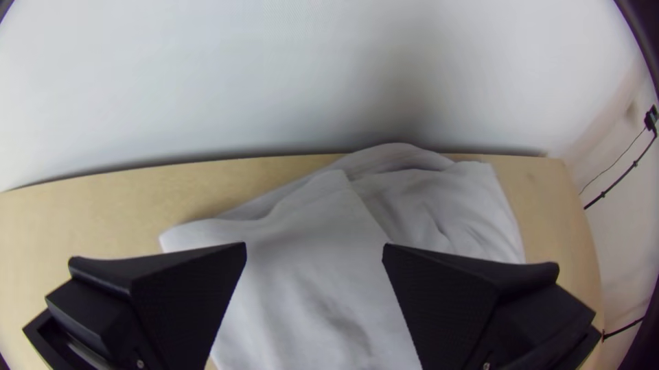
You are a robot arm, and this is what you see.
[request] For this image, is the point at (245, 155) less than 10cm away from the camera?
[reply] No
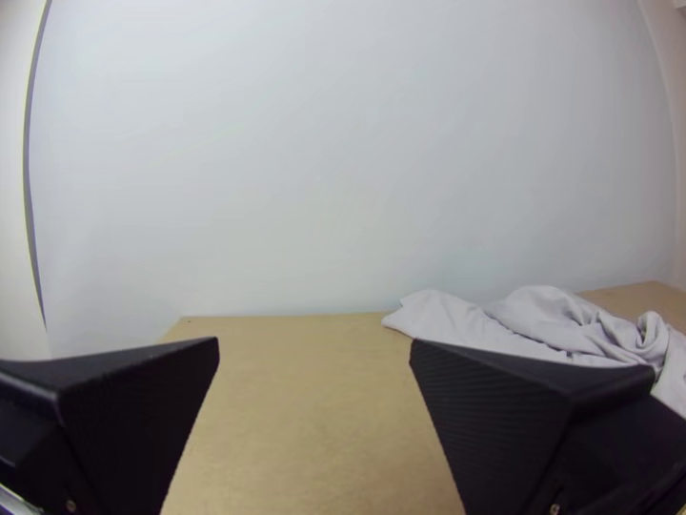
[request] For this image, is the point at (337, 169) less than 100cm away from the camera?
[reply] Yes
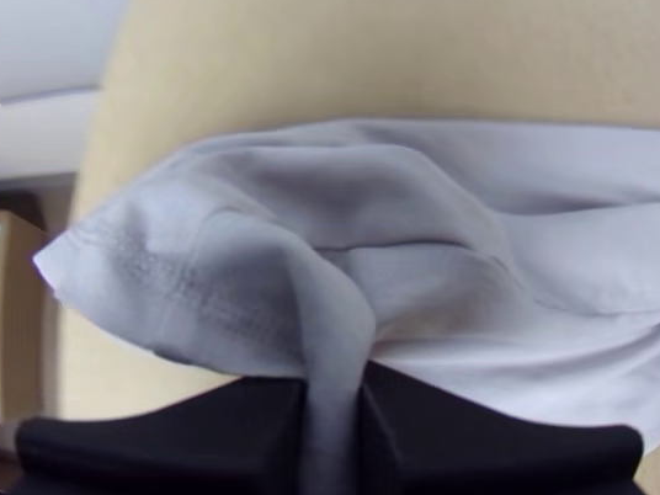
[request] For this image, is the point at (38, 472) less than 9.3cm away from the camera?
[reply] Yes
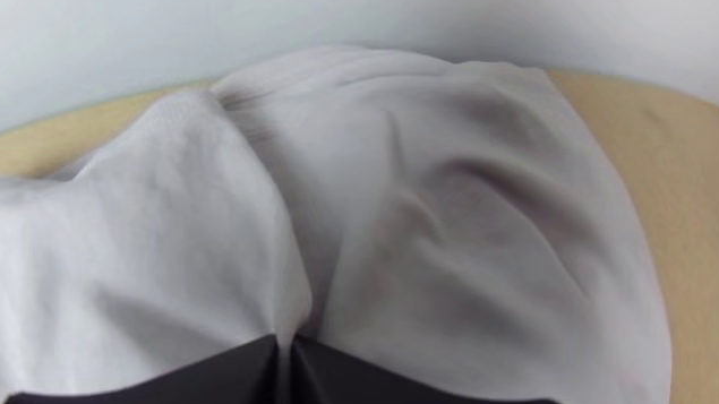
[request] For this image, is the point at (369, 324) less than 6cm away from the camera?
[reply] No
